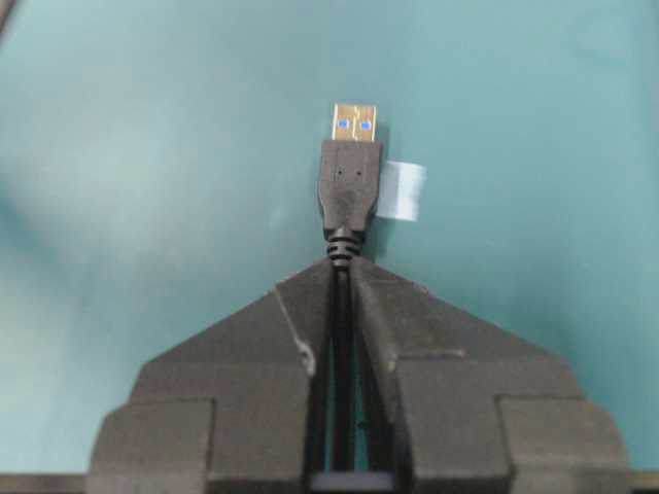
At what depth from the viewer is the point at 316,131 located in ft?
0.618

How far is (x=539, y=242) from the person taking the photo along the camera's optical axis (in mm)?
174

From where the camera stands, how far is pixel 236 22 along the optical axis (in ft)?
0.669

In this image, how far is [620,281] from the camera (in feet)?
0.556

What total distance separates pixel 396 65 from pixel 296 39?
31mm

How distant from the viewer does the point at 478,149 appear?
7.29 inches

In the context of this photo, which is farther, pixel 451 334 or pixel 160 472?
pixel 451 334

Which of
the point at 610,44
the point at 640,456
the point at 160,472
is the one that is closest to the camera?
the point at 160,472

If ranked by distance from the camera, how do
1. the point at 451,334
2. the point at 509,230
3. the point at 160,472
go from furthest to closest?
the point at 509,230, the point at 451,334, the point at 160,472

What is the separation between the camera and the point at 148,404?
0.071m

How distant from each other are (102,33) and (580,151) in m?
0.145

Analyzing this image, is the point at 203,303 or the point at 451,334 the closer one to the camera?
the point at 451,334

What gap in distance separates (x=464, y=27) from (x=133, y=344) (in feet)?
0.433

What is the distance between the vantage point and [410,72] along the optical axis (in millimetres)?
195

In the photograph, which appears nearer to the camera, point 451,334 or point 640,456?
point 451,334

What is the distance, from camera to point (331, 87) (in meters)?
0.194

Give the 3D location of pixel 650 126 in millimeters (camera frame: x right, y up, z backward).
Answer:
(90, 36, -186)

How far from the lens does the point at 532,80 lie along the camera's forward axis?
193mm

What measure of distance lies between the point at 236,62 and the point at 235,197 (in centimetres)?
4.5

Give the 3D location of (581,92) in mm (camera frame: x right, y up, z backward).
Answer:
(73, 47, -191)

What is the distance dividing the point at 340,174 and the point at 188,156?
0.160ft

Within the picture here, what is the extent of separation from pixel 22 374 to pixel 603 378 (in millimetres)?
141

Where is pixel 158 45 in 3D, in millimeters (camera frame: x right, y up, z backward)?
(-50, 63, -201)
